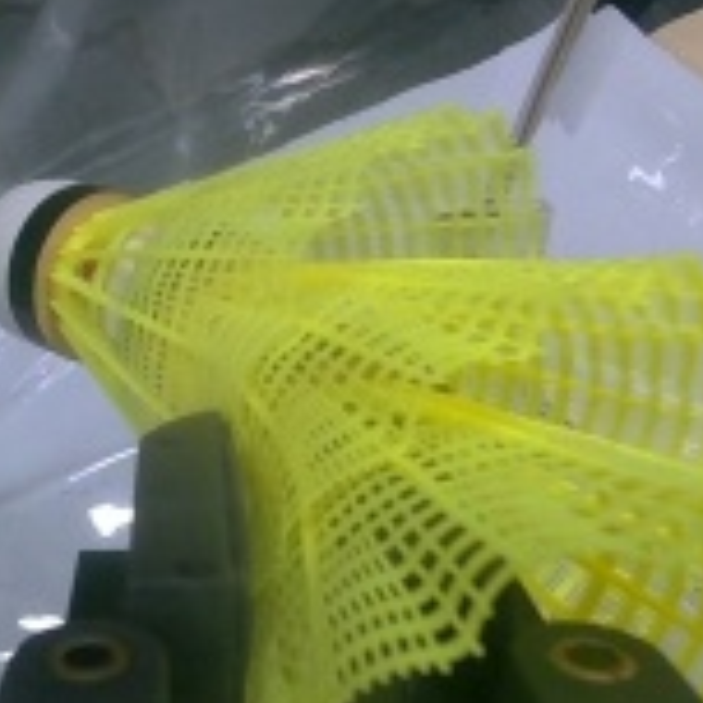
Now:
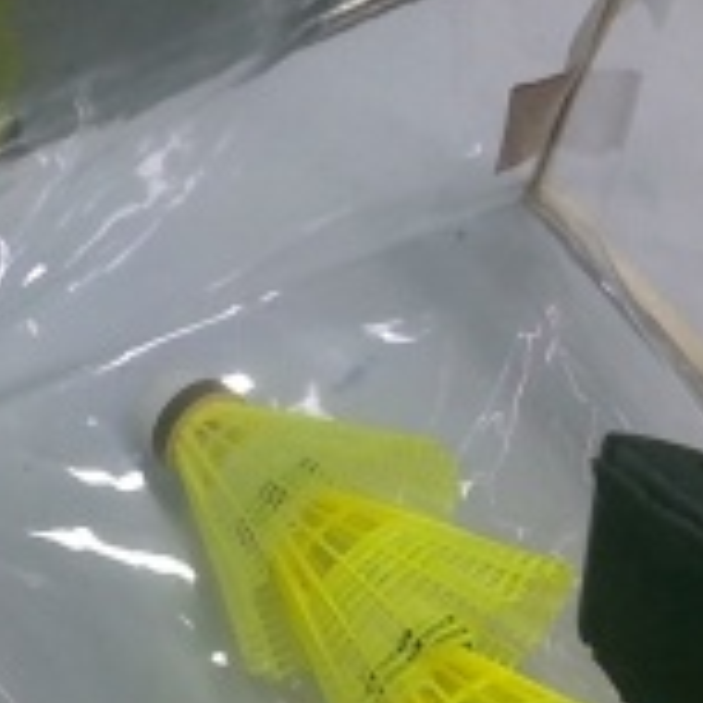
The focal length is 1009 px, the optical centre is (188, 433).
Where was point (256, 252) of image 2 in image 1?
hidden
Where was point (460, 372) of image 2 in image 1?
hidden
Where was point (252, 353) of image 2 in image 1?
hidden
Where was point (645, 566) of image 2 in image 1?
on the gripper
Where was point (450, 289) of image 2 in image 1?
hidden
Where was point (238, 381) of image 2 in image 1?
hidden
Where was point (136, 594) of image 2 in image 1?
out of view
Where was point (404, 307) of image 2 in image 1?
hidden
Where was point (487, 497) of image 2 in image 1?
hidden
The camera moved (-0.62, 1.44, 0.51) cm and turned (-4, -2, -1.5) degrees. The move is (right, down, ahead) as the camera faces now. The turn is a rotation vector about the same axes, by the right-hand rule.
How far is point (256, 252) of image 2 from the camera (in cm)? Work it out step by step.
Same point in image 1: hidden, so can't triangulate
Depth by eye: about 30.5 cm
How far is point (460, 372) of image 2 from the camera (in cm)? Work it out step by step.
Same point in image 1: hidden, so can't triangulate
Depth by eye: about 28.2 cm
